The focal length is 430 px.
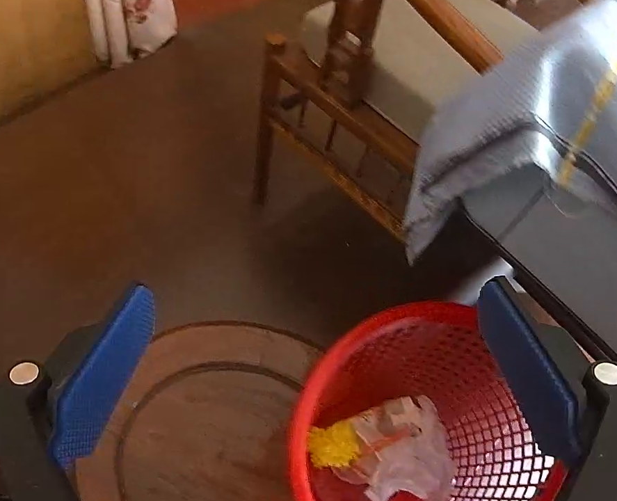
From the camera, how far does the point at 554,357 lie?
76 millimetres

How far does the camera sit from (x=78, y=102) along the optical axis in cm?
113.0

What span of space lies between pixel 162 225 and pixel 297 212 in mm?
321

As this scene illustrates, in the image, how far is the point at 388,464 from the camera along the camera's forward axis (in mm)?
353

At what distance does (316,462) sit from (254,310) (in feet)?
1.841

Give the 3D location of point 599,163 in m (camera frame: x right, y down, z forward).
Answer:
(0.125, -0.031, 0.151)

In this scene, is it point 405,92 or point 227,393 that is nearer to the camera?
point 227,393

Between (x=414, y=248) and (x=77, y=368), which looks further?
(x=414, y=248)

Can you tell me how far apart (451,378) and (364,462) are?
4.26 inches

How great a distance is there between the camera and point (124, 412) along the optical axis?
1.277 ft

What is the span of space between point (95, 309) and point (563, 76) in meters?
0.902

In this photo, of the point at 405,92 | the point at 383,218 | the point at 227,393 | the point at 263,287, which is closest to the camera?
the point at 227,393

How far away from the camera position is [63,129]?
106.5 centimetres

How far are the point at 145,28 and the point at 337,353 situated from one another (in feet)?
4.732

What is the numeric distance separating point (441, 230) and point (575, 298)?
121 mm

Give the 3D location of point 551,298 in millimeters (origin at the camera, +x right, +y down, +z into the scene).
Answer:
(143, 34, 227)

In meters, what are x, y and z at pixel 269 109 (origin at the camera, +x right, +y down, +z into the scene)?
(-0.073, -0.256, 0.754)

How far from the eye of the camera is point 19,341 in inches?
29.64

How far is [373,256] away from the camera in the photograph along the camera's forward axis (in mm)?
986

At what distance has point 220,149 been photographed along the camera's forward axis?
110.3 centimetres

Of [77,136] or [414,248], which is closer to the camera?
[414,248]

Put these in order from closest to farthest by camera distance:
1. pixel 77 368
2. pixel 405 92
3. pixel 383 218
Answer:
pixel 77 368, pixel 405 92, pixel 383 218

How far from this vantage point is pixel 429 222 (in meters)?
0.278
